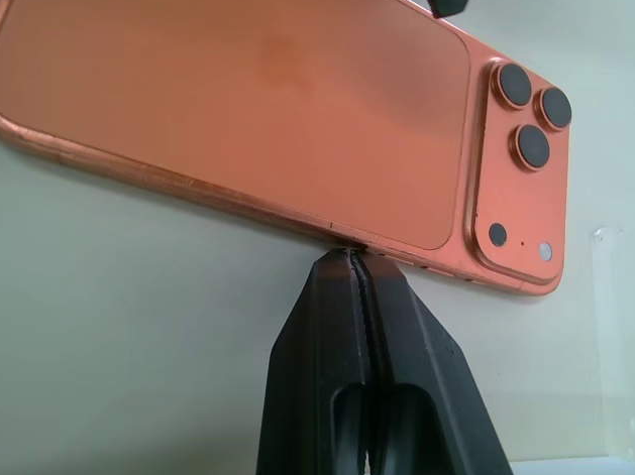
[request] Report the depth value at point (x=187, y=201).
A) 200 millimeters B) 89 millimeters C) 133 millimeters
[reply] B
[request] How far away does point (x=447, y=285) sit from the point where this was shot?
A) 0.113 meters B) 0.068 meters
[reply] A
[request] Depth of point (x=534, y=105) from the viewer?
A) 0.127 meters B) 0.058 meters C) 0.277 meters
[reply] A
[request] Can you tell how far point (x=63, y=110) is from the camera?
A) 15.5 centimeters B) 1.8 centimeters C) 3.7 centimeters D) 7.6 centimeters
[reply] D
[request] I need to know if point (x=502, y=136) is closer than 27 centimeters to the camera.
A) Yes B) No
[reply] A
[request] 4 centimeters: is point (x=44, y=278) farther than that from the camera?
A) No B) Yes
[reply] B
